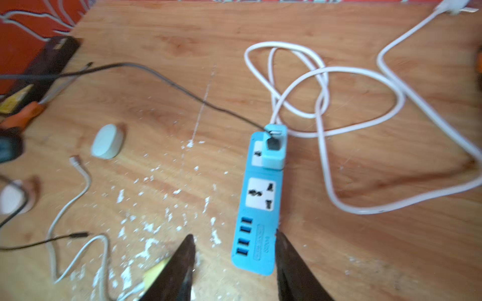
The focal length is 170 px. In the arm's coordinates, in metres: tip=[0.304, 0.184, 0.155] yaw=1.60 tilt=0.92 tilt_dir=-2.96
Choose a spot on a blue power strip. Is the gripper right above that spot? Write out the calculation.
Blue power strip: pixel (258, 214)
Where the gripper would land: (255, 237)
Error right in the image ≈ 0.005 m
Error up in the image ≈ 0.022 m
Image right, in the arm's axes = (cos(yaw), sin(yaw)) = (cos(1.60), sin(1.60)) = (-0.029, 1.000)
Image up, in the arm's axes = (-sin(yaw), cos(yaw)) = (-1.000, -0.029)
Move = error right * image right + error up * image up = 0.005 * (-0.029, 1.000) + 0.022 * (-1.000, -0.029) = (-0.022, 0.004) m
Goal = tip + move = (0.304, 0.184) + (-0.022, 0.004) = (0.282, 0.188) m
Distance to move = sqrt((-0.022)^2 + 0.004^2) = 0.022 m
Lined up (within 0.02 m)? 0.022 >= 0.02, so no
